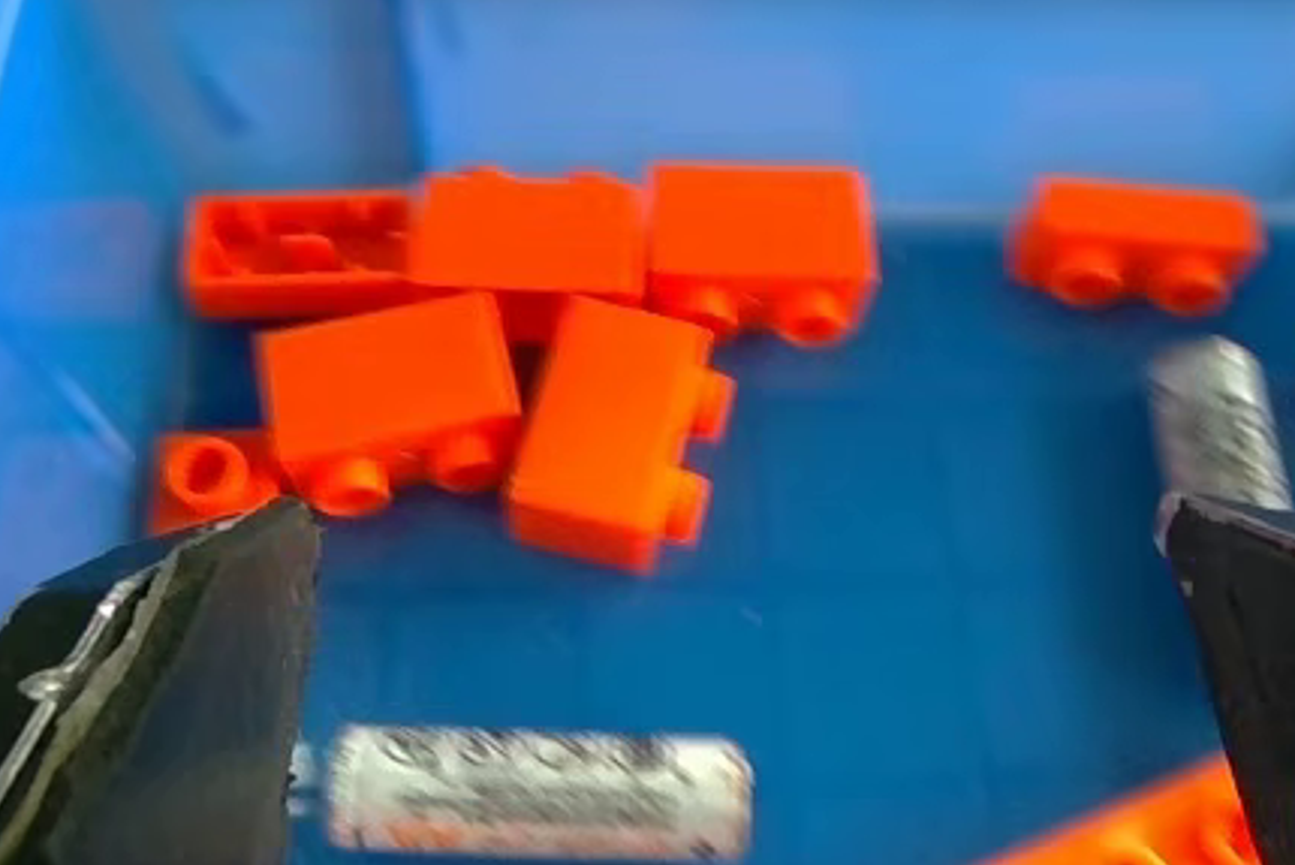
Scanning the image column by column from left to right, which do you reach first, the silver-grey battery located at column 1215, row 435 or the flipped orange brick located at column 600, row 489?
The flipped orange brick.

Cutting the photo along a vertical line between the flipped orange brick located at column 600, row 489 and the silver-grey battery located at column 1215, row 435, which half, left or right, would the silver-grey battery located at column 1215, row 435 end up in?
Right.

